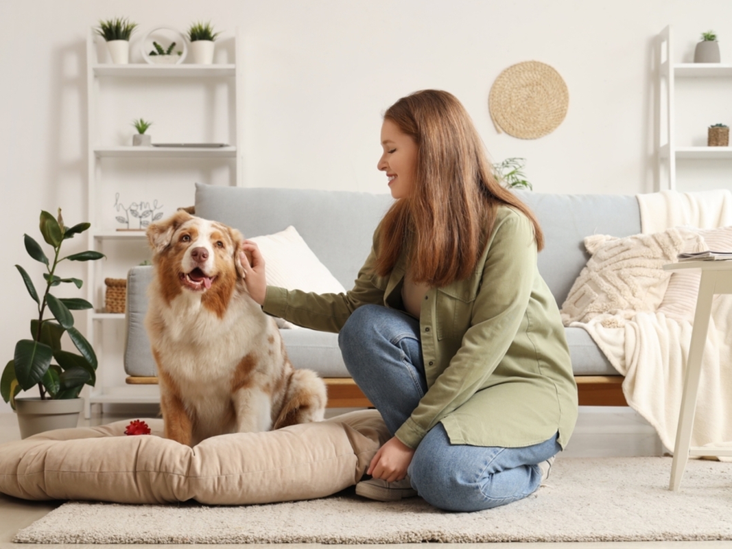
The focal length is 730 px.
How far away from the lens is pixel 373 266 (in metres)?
2.02

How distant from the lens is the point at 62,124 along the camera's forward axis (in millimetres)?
4226

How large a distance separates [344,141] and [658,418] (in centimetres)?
249

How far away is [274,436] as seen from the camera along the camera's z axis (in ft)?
5.82

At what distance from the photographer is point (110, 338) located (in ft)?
13.7

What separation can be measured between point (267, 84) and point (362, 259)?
1.59m

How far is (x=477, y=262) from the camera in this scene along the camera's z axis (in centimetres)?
175

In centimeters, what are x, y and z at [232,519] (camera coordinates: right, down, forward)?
(-29, 53, 158)

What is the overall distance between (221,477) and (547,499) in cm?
80

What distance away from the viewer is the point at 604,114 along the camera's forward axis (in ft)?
14.1

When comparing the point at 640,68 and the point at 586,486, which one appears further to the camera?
the point at 640,68

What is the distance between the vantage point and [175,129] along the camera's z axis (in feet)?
14.0

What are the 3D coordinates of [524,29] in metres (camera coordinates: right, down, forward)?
(0.94, -1.45, 4.27)

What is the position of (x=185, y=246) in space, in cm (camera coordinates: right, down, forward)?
(-45, -7, 182)

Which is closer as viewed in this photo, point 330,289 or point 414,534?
point 414,534

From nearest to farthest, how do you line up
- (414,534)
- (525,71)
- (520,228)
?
(414,534) < (520,228) < (525,71)

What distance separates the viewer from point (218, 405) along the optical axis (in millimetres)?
1903

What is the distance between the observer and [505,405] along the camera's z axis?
5.53ft

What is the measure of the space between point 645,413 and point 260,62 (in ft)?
9.72

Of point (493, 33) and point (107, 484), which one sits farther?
point (493, 33)

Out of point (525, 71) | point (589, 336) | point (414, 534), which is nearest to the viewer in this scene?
point (414, 534)

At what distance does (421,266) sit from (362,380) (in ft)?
1.08

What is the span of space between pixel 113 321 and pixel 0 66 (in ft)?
5.31
